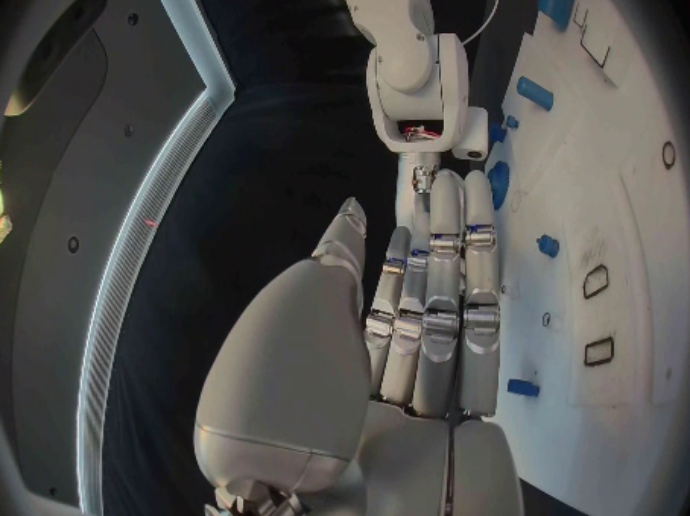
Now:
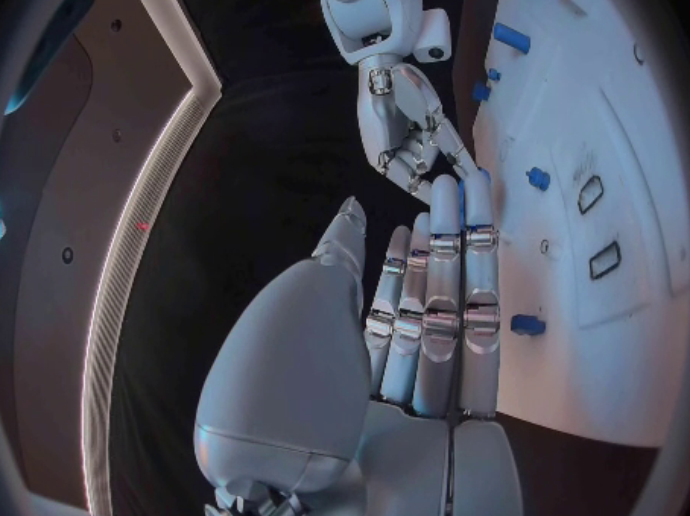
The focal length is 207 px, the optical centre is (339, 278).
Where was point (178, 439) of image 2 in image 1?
[174, 438]
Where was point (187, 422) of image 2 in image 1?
[187, 422]
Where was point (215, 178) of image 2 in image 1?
[224, 183]
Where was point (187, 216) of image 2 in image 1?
[195, 218]
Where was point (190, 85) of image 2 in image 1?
[204, 86]
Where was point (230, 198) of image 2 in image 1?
[238, 205]
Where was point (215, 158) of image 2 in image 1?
[225, 163]
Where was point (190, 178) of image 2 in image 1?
[199, 180]
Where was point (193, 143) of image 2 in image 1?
[204, 144]
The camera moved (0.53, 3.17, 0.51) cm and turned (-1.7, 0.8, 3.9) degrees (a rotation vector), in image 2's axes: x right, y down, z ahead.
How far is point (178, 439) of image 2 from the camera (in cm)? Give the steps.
Same point in image 1: (174, 438)
Lens distortion: too large to triangulate
Depth by eye ≈ 64.4 cm
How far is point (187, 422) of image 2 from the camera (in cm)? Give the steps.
Same point in image 1: (187, 422)
Lens distortion: too large to triangulate
Depth by eye ≈ 65.6 cm
